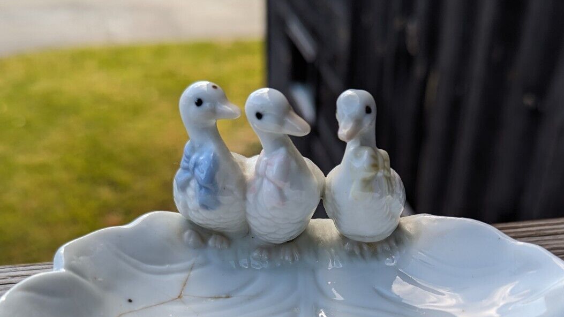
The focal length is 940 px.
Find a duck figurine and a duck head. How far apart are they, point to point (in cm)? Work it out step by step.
Duck figurine: pixel (209, 169), depth: about 26.9 cm
Duck head: pixel (273, 114), depth: about 26.1 cm
Difference in the image plane: about 2.4 cm
Depth difference = 26.9 - 26.1 = 0.8 cm
Distance = sqrt(difference in the image plane^2 + depth difference^2) = sqrt(2.4^2 + 0.8^2) = 2.5 cm
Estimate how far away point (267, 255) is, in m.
0.28
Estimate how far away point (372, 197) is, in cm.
27.2
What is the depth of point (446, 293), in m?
0.28
